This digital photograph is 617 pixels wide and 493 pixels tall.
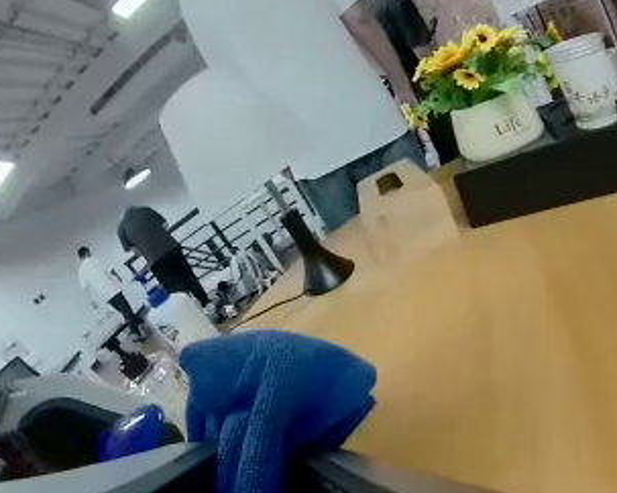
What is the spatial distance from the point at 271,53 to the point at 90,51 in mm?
3024

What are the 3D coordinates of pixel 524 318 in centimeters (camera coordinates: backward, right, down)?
(-24.7, 19.3, 5.7)

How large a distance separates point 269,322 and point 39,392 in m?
0.386

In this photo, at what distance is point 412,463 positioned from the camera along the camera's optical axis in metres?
0.186

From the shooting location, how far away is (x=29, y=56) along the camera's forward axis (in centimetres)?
180.1

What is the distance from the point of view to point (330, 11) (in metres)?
0.729

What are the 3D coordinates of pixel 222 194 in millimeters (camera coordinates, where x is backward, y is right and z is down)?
(-381, -106, -68)

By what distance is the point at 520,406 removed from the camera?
18.3 cm

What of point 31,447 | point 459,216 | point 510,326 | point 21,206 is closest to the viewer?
point 31,447

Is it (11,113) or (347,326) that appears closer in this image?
(347,326)

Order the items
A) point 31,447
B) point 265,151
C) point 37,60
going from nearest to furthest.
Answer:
point 31,447 → point 265,151 → point 37,60

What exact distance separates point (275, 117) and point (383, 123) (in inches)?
21.15

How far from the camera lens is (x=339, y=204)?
95.3 centimetres

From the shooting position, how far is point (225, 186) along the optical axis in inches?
14.80

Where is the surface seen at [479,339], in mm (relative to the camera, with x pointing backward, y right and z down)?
(-256, 155, 78)

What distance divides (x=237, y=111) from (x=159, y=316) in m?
0.289

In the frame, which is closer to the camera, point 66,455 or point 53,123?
point 66,455

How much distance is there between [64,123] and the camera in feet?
9.506

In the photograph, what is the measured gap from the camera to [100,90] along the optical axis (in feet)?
9.383

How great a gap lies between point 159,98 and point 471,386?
4.655 meters

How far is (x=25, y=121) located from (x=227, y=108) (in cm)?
378.1

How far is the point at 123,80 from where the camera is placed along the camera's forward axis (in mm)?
3047

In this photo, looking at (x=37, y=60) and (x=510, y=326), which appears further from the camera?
(x=37, y=60)
